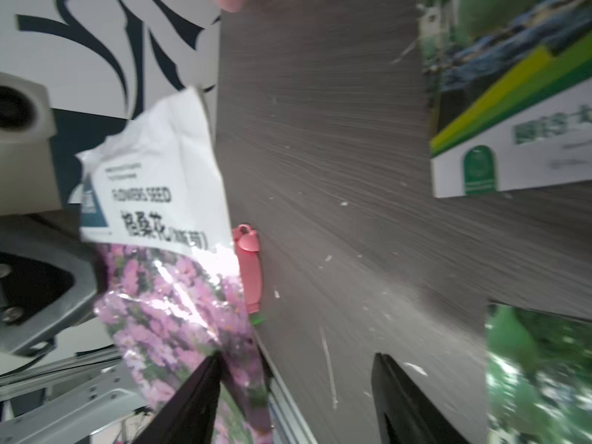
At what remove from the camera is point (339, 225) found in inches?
9.21

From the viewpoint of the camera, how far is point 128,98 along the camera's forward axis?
19.74 inches

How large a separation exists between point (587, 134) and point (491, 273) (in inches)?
2.79

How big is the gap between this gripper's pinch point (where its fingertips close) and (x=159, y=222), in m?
0.072

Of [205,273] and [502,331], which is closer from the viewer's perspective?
[205,273]

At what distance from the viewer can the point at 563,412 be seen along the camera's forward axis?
4.50 inches

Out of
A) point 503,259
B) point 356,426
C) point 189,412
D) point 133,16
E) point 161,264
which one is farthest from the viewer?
point 133,16

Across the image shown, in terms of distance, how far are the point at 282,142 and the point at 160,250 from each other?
0.794ft

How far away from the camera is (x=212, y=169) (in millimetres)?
69

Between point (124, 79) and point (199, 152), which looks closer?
point (199, 152)

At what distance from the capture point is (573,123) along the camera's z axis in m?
0.105

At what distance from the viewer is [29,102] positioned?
0.471ft

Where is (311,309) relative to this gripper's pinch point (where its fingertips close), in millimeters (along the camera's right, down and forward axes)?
(15, 43, 190)

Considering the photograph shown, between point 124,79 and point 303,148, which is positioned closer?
point 303,148

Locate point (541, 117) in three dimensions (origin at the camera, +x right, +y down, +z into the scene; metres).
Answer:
(0.114, -0.045, 0.113)

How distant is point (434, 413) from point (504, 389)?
0.369ft

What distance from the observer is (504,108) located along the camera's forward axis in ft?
0.408

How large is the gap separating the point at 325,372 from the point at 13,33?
25.95 inches

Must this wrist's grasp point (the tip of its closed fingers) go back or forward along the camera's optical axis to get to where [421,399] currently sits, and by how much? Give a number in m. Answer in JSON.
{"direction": "back", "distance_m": 0.027}

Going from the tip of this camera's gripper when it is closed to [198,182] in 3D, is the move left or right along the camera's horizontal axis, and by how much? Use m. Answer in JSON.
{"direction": "left", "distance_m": 0.031}

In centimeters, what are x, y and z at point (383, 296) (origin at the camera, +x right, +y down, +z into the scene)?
(7.1, 5.6, 19.9)

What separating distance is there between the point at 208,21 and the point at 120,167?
0.565m

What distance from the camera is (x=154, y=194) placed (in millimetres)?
85

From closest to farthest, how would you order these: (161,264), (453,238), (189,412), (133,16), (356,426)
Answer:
(189,412)
(161,264)
(453,238)
(356,426)
(133,16)

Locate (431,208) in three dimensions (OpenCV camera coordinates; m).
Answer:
(0.088, -0.008, 0.160)

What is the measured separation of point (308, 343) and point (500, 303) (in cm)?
20.9

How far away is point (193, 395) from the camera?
6.9 cm
